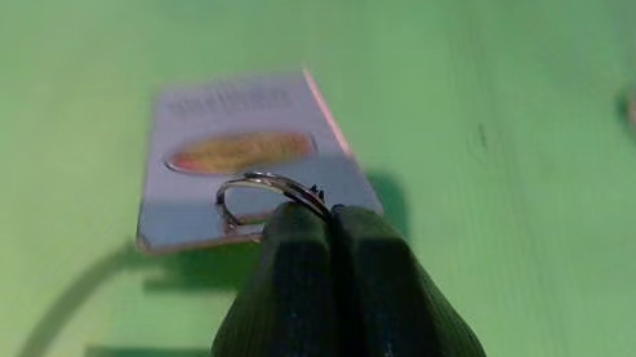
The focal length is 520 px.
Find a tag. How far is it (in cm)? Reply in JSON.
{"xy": [241, 159], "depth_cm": 14.3}
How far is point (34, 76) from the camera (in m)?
0.16
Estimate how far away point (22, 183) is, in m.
0.14
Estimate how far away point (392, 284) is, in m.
0.07
